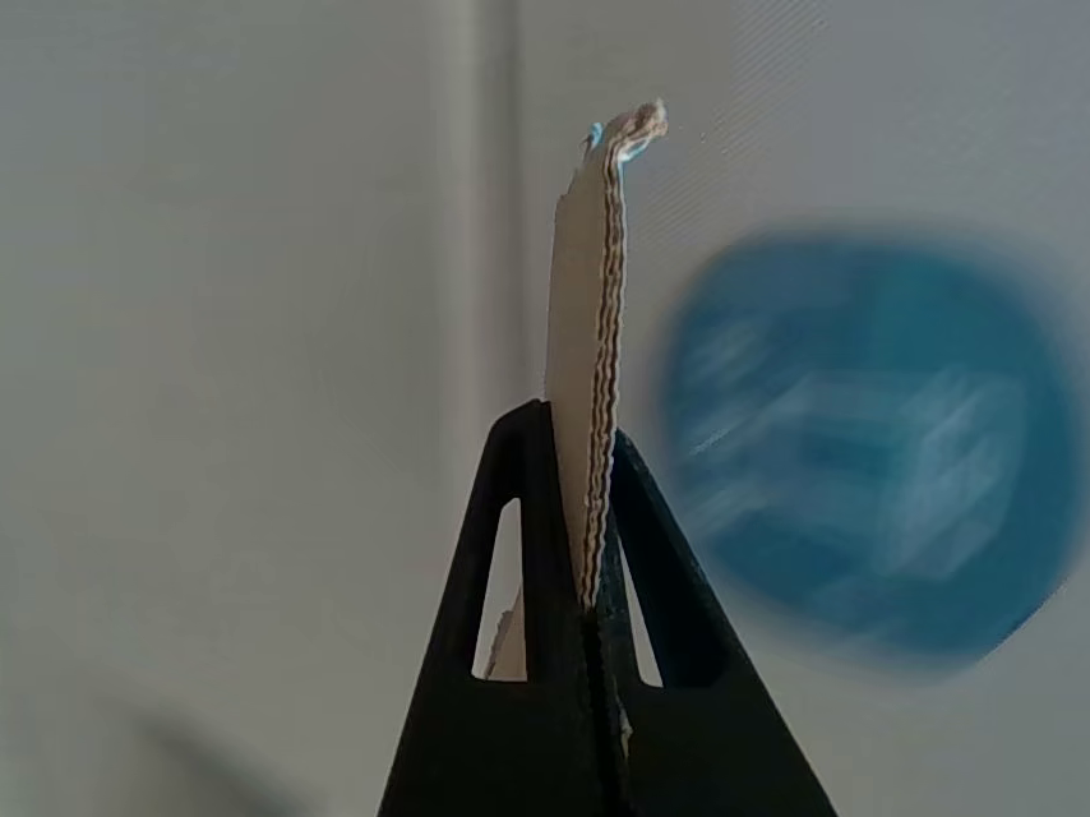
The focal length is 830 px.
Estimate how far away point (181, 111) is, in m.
0.273
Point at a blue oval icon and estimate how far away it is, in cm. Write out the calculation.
Location: (873, 447)
Edge pixels: (664, 364), (1081, 513)
Size in the image = sqrt((1081 - 664)^2 + (513 - 364)^2) = 443 px
True size: about 9.2 cm
Distance from the camera = focal length * true size / size in the image = 830 * 9.2 / 443 = 17.2 cm
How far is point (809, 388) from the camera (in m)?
0.183
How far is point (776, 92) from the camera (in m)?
0.166
